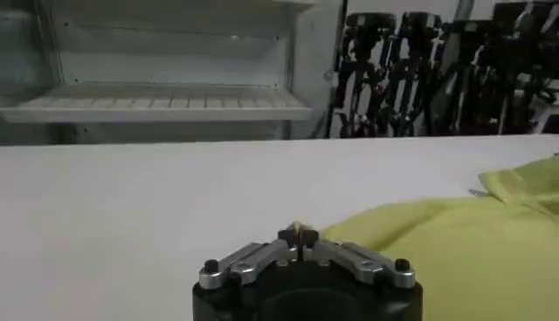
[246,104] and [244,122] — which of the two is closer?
[246,104]

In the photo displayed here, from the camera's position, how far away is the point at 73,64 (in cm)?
108.9

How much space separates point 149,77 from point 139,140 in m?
0.264

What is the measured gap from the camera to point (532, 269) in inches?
10.41

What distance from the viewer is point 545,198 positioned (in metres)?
0.373

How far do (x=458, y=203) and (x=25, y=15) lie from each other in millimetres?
1331

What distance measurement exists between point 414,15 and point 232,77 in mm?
771

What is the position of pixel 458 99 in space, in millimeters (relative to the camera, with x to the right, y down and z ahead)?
(806, -296, 1299)

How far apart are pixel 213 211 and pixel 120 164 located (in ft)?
0.602

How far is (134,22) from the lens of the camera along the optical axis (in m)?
1.081

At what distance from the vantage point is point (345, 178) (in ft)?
1.367

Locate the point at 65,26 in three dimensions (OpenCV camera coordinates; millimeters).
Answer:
(-777, -499, 1036)

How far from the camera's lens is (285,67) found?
50.33 inches

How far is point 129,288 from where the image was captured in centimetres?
22.2

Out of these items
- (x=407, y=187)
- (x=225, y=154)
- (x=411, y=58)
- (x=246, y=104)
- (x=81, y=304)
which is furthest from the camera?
(x=411, y=58)

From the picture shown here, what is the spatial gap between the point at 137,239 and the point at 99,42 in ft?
3.645

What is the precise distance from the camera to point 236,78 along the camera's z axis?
1.258 m

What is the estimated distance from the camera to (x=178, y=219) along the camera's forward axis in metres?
0.305

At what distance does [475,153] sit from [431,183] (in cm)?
20.3

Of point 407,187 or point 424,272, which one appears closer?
point 424,272

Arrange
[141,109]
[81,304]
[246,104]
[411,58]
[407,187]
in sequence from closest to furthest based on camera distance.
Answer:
[81,304] < [407,187] < [141,109] < [246,104] < [411,58]

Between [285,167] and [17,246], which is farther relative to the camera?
[285,167]

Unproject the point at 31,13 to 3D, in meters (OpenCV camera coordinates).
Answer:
(-0.841, -0.510, 0.972)
